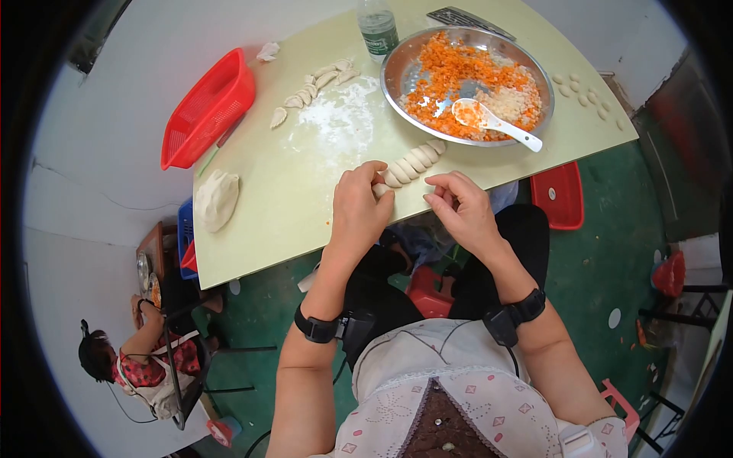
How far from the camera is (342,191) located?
27.4cm

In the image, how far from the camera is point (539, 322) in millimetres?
257

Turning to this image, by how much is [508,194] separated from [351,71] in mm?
765

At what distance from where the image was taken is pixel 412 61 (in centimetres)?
34.0

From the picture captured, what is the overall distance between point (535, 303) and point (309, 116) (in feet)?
1.52

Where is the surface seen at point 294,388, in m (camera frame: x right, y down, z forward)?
(-0.108, 0.195, 0.229)

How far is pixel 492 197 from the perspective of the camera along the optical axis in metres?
0.80

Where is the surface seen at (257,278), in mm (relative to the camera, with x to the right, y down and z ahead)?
(-686, 262, 1150)

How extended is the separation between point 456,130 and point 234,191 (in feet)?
1.27

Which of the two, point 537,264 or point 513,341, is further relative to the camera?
point 537,264

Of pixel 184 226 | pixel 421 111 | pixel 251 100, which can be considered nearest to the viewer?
pixel 421 111

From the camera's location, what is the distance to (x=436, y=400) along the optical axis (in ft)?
0.68

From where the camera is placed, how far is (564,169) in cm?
88.2

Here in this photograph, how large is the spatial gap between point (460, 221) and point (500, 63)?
0.32 m

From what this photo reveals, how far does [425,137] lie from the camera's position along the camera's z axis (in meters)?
0.32

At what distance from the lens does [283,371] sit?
25.7 cm

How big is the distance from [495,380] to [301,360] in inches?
9.60

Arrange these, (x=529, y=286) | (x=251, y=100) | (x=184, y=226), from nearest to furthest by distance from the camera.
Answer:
(x=529, y=286) → (x=251, y=100) → (x=184, y=226)

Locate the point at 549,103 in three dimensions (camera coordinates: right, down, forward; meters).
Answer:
(0.251, -0.191, 0.245)

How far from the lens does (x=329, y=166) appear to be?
1.141 ft

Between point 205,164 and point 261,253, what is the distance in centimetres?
29.7

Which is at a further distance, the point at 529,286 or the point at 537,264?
the point at 537,264

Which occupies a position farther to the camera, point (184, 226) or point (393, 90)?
point (184, 226)
